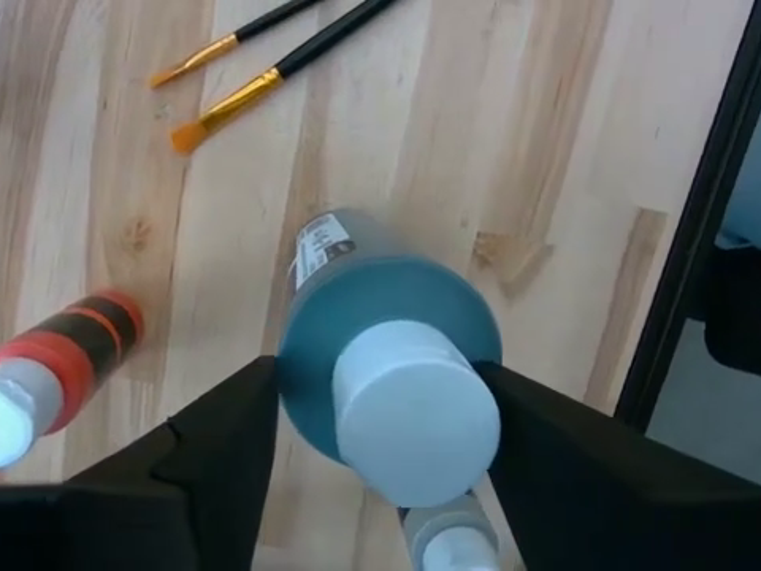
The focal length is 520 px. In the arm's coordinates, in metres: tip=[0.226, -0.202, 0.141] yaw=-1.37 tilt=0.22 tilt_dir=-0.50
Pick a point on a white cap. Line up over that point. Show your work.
White cap: at (417, 419)
Going straight down, the gripper lands at: (377, 379)
Offset right in the picture ~ 0.001 m
Offset up in the picture ~ 0.003 m
Picture right, in the arm's axes = (cos(yaw), sin(yaw)) = (cos(-1.37), sin(-1.37)) = (0.199, -0.980)
Picture up, in the arm's axes = (-sin(yaw), cos(yaw)) = (0.980, 0.199)
Move = offset right * picture right + offset up * picture up = 0.001 * (0.199, -0.980) + 0.003 * (0.980, 0.199) = (0.003, 0.000) m
Goal = tip + move = (0.226, -0.202) + (0.003, 0.000) = (0.229, -0.202) m
Length of the move = sqrt(0.003**2 + 0.000**2) = 0.003 m
Lined up already (within 0.02 m)? 0.003 < 0.02, so yes
